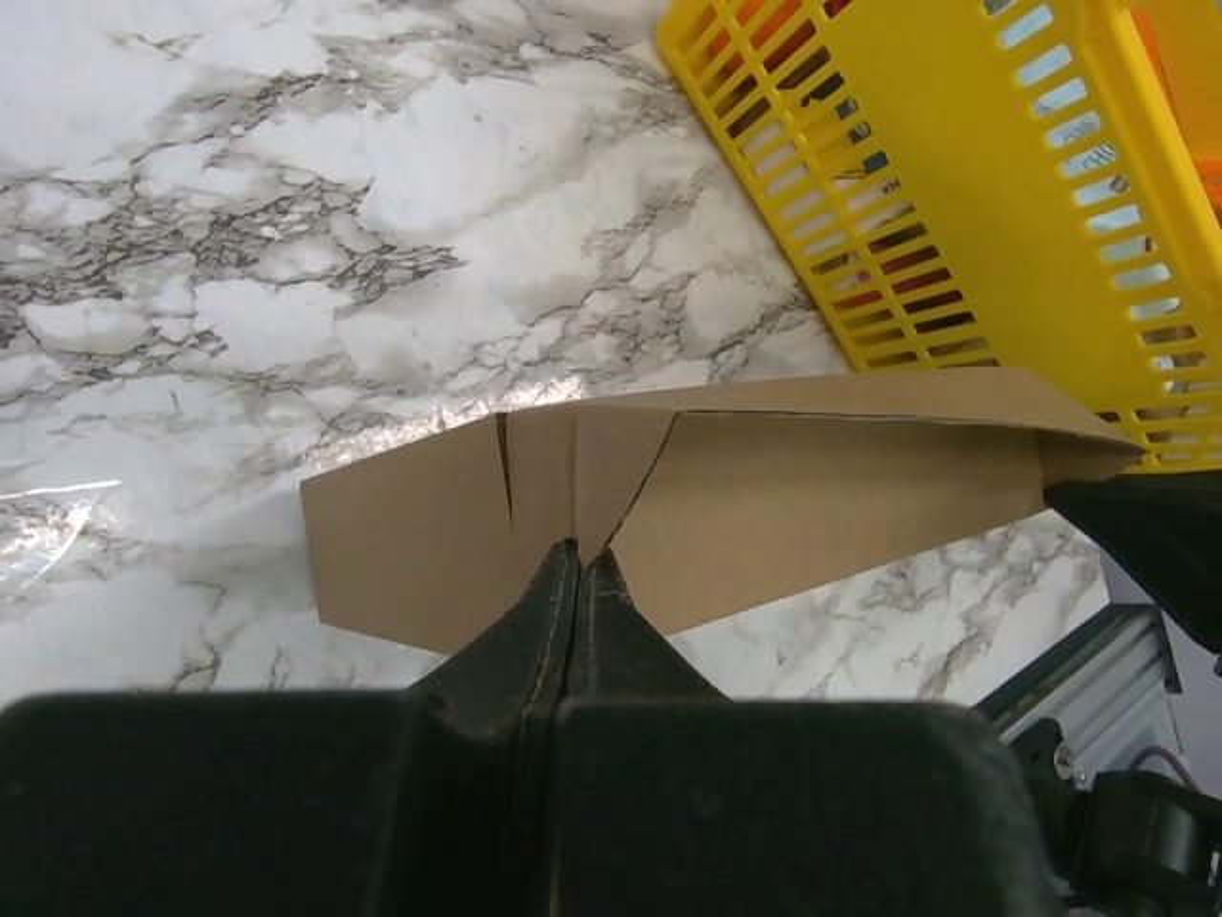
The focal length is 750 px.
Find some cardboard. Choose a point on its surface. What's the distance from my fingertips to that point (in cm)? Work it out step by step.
Where the fingertips would meet: at (584, 562), depth ≈ 14.9 cm
Cardboard: at (736, 497), depth ≈ 21.3 cm
Forward = object depth - fingertip depth = 21.3 - 14.9 = 6.4 cm
Right of the fingertips ≈ 4.0 cm
Down from the fingertips ≈ -1.0 cm
Distance = √(forward² + right² + down²) = √(6.4² + 4.0² + (-1.0)²) = 7.6 cm
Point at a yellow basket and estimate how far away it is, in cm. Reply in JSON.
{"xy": [969, 172], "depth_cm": 37.4}
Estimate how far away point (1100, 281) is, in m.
0.364
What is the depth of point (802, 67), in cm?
40.4
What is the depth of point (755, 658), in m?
0.458
